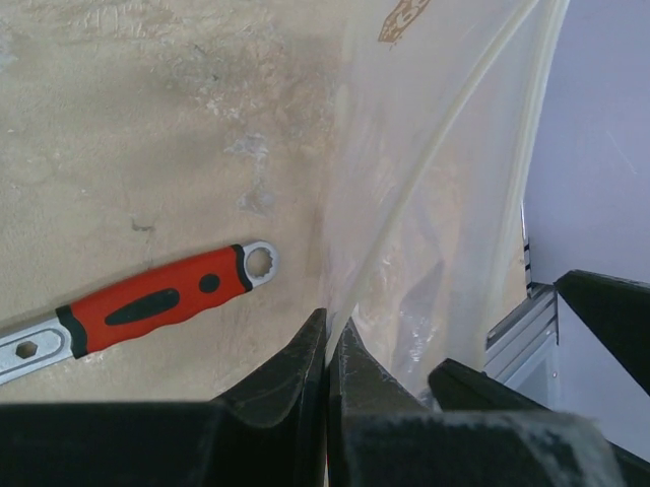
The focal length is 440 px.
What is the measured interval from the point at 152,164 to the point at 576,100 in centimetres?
48.2

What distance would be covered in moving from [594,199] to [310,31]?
41.4 centimetres

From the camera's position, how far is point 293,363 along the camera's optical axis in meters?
0.10

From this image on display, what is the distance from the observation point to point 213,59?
0.28 meters

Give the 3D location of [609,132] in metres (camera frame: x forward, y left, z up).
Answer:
(0.484, -0.331, 0.129)

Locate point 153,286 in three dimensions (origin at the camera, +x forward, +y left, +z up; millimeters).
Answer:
(259, 98, -25)

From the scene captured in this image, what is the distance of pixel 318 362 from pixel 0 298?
0.678 ft

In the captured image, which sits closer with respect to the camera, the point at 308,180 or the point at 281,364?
the point at 281,364

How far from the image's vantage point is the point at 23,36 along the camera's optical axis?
0.725ft

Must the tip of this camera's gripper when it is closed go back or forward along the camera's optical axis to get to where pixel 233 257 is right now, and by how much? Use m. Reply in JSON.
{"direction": "forward", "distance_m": 0.141}

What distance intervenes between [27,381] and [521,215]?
568 mm

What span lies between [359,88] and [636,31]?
318 mm

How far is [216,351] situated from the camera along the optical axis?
11.94 inches

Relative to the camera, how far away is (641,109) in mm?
452

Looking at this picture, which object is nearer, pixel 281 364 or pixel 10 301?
pixel 281 364

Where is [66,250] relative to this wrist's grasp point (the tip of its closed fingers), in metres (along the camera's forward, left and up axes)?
(0.094, 0.141, 0.022)

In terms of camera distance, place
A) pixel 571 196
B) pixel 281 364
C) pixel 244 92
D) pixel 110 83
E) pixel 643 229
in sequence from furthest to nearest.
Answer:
pixel 571 196 > pixel 643 229 > pixel 244 92 > pixel 110 83 > pixel 281 364

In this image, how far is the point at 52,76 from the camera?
0.23 metres

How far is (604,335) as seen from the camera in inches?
6.85

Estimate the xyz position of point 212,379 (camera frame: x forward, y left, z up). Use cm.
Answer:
(30.5, 7.6, -9.3)

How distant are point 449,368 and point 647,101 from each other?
47.6 cm

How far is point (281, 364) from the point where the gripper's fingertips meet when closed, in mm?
55

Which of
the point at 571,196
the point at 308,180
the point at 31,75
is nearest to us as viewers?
the point at 31,75

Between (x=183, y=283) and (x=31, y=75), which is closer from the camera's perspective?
(x=31, y=75)

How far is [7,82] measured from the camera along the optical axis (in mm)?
220

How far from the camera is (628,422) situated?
1.930ft

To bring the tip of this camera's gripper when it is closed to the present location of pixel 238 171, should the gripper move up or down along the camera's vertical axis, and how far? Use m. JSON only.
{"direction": "up", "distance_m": 0.073}
